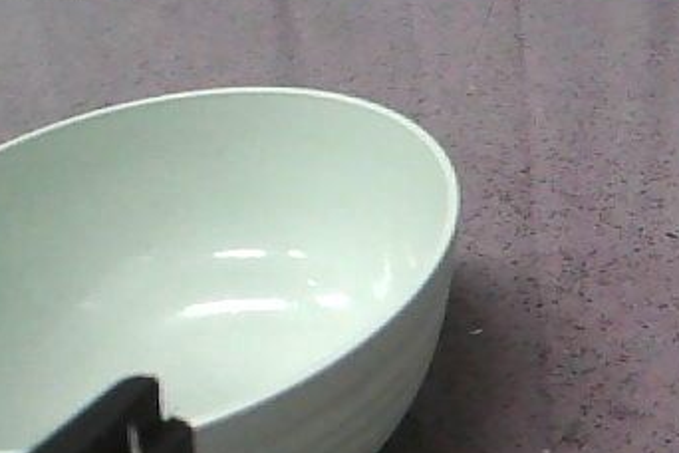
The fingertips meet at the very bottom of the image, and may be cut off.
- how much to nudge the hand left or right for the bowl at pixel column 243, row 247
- Left 9.7 centimeters.
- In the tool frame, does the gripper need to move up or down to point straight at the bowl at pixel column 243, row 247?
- Down.
